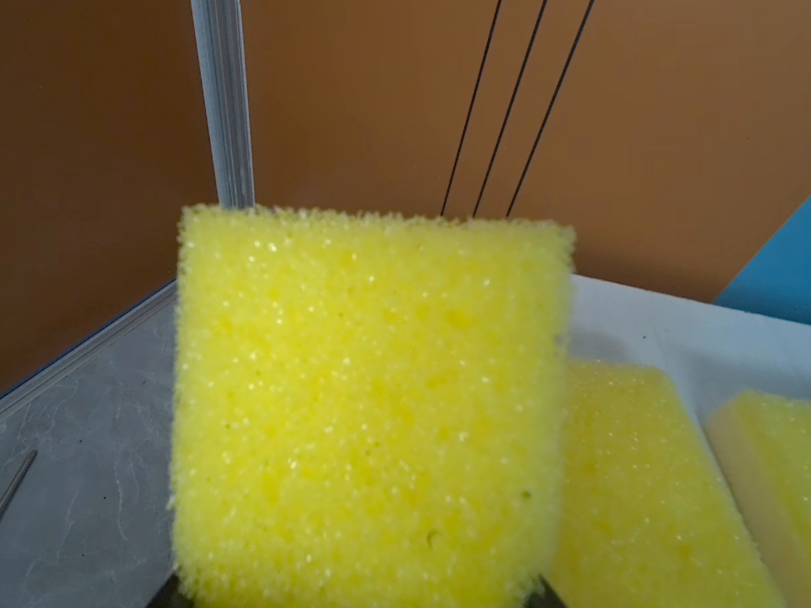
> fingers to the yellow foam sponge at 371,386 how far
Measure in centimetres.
about 4.8 centimeters
